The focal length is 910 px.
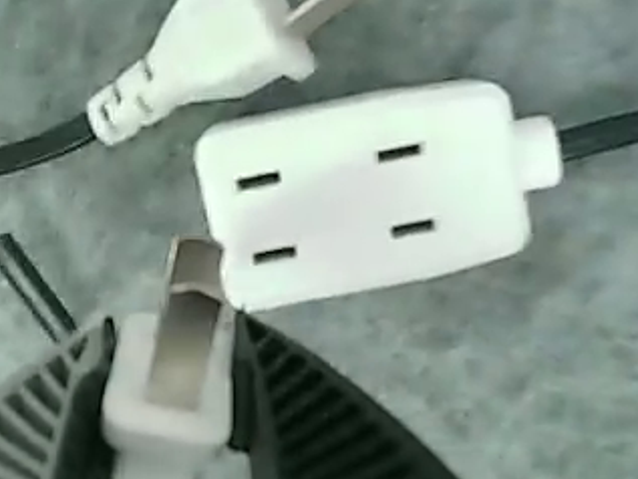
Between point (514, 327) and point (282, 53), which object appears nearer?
point (282, 53)

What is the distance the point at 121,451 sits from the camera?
0.359ft

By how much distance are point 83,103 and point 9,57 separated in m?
0.016

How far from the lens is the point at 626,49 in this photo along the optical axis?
155 millimetres

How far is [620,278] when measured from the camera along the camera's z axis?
16.6 centimetres

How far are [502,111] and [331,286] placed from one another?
0.128ft

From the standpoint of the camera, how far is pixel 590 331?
169mm

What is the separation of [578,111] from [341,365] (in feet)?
0.204

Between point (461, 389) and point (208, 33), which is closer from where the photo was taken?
point (208, 33)

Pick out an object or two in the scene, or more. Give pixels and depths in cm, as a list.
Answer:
- white two-prong plug (164,385): 10.9 cm
- white moulded outlet block (365,192): 14.7 cm

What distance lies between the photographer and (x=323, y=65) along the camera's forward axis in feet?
0.518

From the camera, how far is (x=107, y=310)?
6.80 inches

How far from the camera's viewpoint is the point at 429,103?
143 mm

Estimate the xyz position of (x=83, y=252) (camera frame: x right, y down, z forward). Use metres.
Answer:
(-0.045, 0.003, 0.170)

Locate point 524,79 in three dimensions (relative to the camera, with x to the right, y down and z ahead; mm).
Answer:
(35, -27, 157)

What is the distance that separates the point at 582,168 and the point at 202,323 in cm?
8.1

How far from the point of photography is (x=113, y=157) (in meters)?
0.164

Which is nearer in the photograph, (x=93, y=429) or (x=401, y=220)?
(x=93, y=429)
